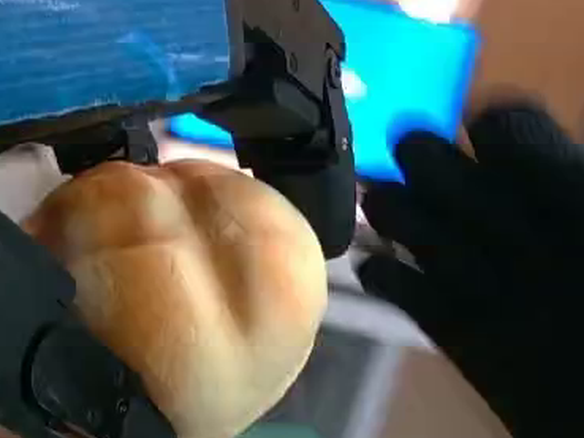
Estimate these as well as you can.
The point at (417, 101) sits 4 feet from the camera.
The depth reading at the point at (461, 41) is 4 feet.
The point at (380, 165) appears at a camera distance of 4 feet.
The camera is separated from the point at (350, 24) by 4 feet.
